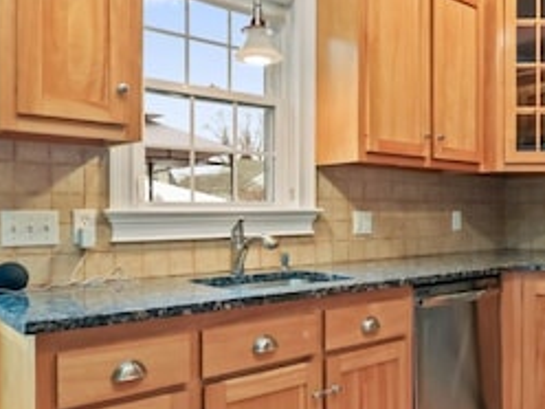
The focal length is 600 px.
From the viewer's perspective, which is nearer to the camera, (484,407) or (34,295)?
(34,295)

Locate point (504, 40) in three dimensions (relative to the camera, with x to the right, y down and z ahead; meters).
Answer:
(1.25, -0.88, 3.07)

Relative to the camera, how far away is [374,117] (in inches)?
105

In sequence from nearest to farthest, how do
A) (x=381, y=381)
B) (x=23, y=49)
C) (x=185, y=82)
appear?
(x=23, y=49), (x=381, y=381), (x=185, y=82)

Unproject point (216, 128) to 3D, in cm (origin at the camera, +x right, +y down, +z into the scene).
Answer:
(-22, -33, 272)

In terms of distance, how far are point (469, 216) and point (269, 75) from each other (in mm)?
1557

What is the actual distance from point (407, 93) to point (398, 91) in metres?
0.06

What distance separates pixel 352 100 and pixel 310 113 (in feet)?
0.82

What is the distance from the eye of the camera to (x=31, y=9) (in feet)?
6.16

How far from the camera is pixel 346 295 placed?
211 centimetres

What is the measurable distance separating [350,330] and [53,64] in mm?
1274

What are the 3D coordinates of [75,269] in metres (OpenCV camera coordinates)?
(-0.65, 0.23, 2.20)

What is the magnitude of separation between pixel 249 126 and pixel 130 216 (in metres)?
0.78

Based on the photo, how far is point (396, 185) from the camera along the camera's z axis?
318cm

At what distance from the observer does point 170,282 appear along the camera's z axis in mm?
2278

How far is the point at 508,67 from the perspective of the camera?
3.07 m

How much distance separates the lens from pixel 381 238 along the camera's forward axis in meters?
3.10

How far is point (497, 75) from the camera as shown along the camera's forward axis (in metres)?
3.08

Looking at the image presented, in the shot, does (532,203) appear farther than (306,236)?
Yes

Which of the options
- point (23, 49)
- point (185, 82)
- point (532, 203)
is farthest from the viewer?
point (532, 203)

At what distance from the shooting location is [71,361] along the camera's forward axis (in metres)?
1.57

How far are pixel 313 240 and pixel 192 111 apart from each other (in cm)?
80

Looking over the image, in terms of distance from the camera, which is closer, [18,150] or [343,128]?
[18,150]
